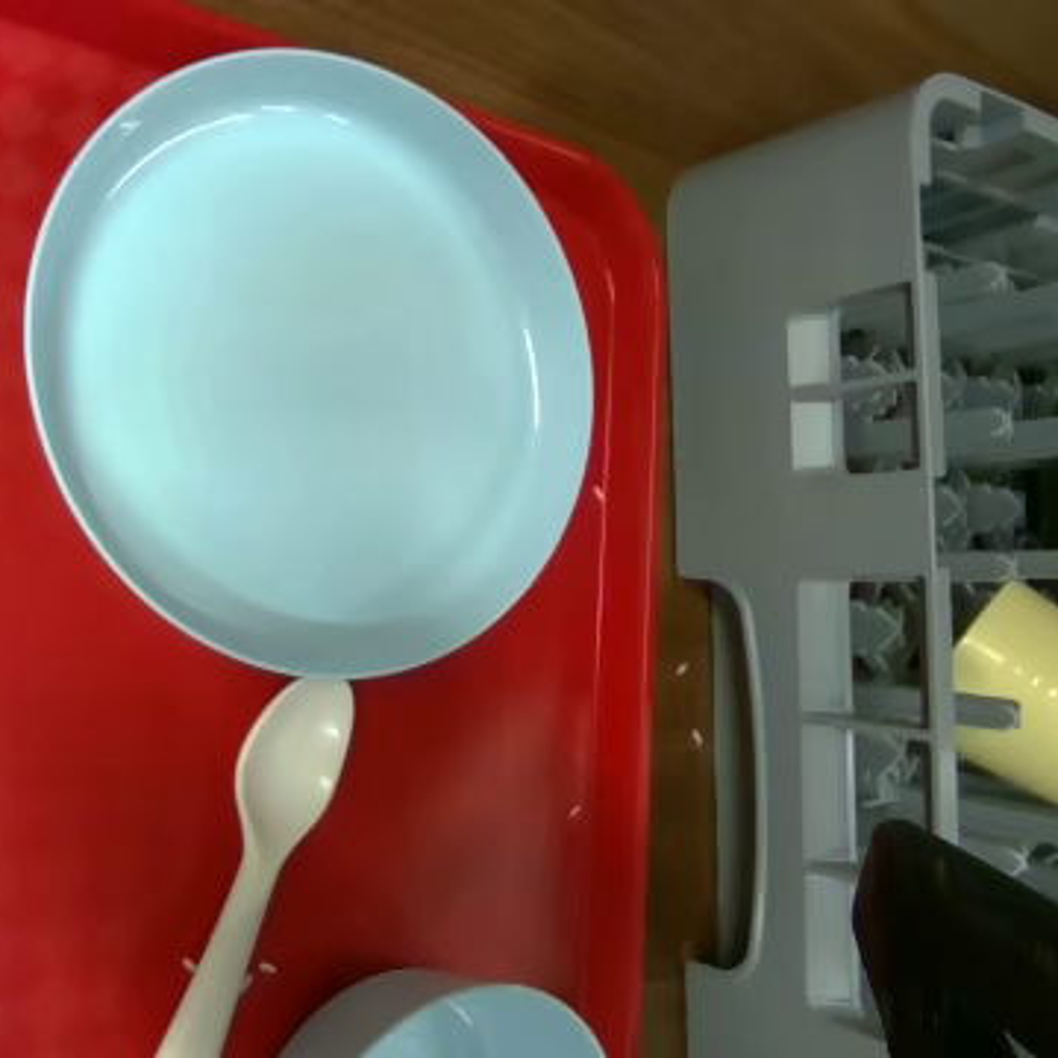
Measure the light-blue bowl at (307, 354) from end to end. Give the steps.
Actual span ≈ 18.3 cm
Edges: (208, 61), (409, 666)
Span in pixels = √((409 − 208)² + (666 − 61)²) = 638 px
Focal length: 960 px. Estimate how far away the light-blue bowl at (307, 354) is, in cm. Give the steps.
Depth = focal length × actual span / span in pixels = 960 × 18.3 / 638 = 27.5 cm
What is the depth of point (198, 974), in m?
0.26
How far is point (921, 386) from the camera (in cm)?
30.4
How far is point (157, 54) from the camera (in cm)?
27.3
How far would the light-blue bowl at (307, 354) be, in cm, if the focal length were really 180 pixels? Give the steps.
Depth = focal length × actual span / span in pixels = 180 × 18.3 / 638 = 5.2 cm
